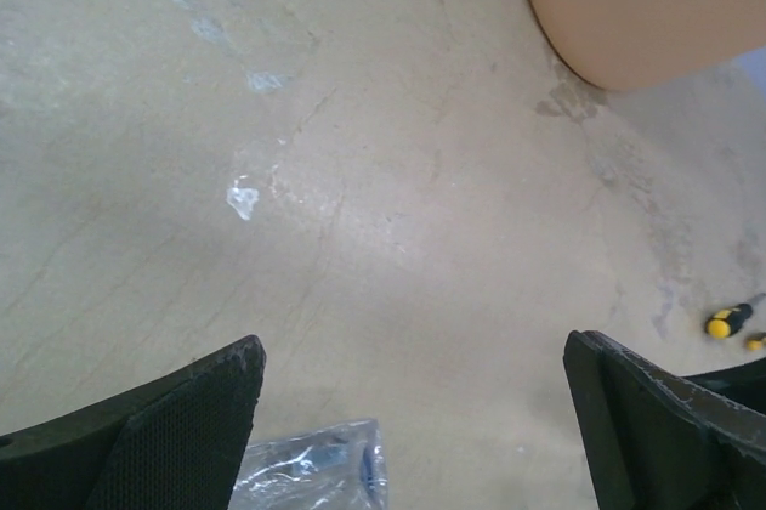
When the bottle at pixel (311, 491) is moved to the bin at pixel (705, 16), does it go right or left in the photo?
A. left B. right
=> B.
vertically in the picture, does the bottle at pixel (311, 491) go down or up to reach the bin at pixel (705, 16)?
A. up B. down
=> A.
